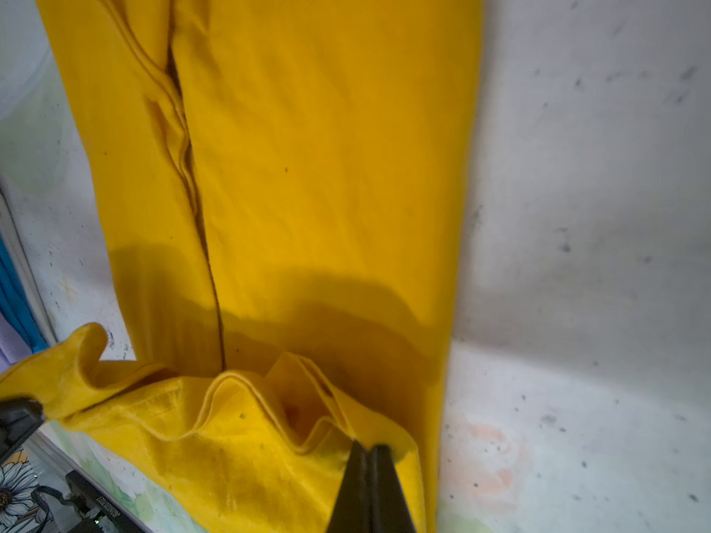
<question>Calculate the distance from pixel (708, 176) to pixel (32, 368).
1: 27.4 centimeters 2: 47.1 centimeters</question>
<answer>1: 27.4 centimeters</answer>
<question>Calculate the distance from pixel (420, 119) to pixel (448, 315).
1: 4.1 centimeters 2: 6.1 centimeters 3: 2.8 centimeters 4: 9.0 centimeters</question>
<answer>2: 6.1 centimeters</answer>
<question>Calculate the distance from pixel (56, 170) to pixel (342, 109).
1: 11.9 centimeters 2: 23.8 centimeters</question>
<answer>2: 23.8 centimeters</answer>
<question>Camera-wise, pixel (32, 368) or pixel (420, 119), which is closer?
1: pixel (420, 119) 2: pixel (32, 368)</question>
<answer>1: pixel (420, 119)</answer>
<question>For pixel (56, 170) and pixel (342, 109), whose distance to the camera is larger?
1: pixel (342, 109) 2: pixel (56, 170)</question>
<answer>2: pixel (56, 170)</answer>
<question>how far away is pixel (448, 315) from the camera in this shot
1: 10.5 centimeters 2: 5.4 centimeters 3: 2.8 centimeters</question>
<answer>1: 10.5 centimeters</answer>
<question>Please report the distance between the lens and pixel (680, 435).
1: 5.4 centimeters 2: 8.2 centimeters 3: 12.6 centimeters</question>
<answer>2: 8.2 centimeters</answer>
